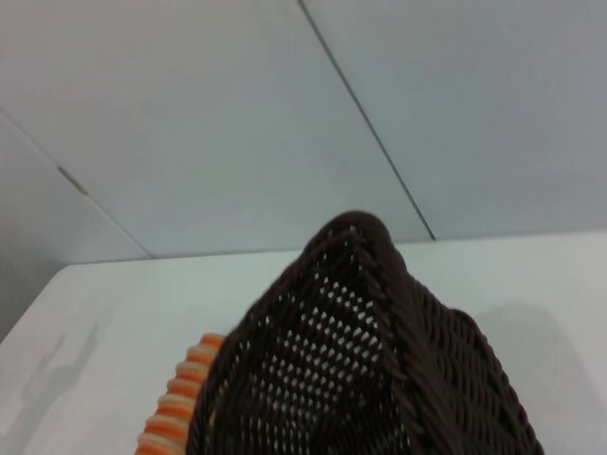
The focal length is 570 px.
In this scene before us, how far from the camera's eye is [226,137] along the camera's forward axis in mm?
504

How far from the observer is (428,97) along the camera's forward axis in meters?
0.394

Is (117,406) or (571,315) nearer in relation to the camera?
(571,315)

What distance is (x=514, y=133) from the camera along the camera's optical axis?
1.283ft

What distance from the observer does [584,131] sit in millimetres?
370

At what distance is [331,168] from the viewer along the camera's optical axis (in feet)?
1.589

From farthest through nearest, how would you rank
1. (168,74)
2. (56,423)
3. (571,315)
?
(56,423) → (168,74) → (571,315)

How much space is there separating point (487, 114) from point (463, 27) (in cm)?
6.6

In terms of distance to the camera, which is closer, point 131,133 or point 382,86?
point 382,86

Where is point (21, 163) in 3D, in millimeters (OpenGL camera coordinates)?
(-333, 76, -670)

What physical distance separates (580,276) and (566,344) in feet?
0.188

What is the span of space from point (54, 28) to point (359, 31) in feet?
0.885

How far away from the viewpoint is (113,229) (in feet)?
2.328

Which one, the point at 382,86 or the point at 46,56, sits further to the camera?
the point at 46,56

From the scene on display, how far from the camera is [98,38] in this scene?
1.546 ft

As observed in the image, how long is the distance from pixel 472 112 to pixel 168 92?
0.827 feet

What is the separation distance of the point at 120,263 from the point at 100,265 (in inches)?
1.86

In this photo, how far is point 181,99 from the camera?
488 millimetres

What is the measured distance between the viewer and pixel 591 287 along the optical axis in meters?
0.402

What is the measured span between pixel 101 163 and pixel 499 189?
404 mm

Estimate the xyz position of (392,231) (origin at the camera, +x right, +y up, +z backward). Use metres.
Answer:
(0.074, -0.003, -0.517)

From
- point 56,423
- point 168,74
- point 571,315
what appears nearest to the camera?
point 571,315

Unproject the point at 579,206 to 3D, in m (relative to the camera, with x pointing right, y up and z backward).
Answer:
(0.194, 0.016, -0.417)
